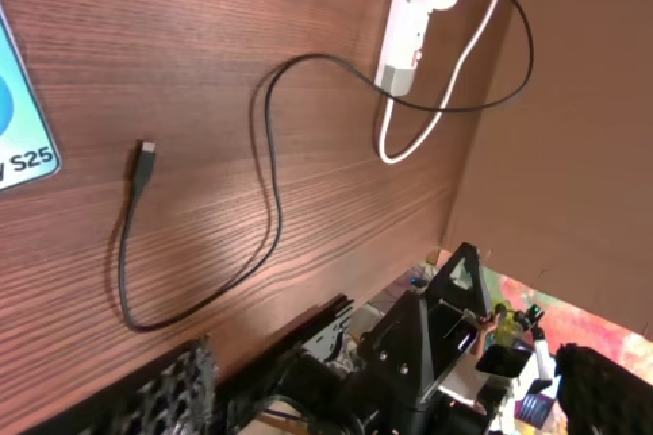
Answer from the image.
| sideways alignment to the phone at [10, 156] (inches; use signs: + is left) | 8.0 |
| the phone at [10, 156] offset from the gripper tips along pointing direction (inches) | 5.8 |
